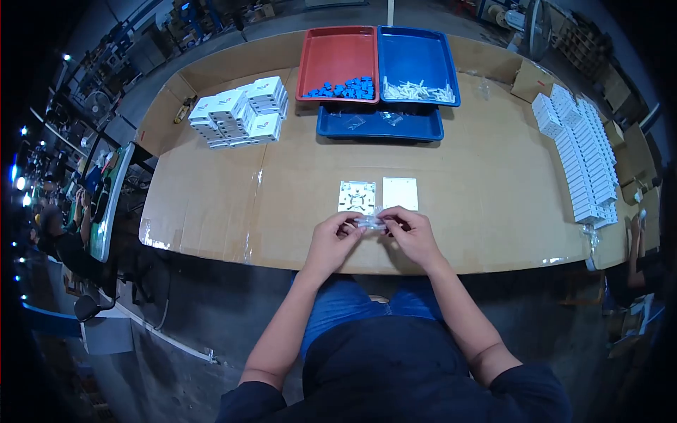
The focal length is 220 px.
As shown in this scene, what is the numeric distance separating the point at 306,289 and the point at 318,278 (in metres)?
0.029

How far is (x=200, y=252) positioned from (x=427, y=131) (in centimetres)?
75.7

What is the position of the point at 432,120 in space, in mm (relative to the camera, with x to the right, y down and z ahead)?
(262, -289, 561)

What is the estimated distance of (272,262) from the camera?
0.509 meters

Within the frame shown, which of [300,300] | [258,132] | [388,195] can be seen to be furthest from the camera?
[258,132]

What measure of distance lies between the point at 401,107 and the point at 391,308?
1.846 feet

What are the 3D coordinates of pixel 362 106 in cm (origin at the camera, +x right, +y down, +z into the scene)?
(5.4, -33.7, 59.7)

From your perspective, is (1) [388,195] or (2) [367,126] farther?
(2) [367,126]

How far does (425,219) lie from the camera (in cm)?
38.2

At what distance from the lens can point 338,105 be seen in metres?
0.603

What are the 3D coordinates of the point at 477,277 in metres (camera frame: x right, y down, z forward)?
(0.681, 0.310, 0.936)

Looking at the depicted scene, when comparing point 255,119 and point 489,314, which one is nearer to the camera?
point 255,119

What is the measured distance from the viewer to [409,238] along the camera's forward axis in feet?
1.234

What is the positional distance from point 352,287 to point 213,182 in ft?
1.701

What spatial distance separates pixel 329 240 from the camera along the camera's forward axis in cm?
38.5

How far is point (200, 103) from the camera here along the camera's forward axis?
48.6 cm

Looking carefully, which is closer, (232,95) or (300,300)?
(300,300)

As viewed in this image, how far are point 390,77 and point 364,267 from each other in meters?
0.551

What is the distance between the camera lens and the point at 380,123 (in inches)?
23.04

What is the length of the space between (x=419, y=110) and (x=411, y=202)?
1.004 feet

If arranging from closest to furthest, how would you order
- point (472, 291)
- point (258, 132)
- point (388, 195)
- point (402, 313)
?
point (402, 313) < point (388, 195) < point (258, 132) < point (472, 291)

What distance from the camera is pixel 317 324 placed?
17.92 inches

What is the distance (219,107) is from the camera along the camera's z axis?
470 mm
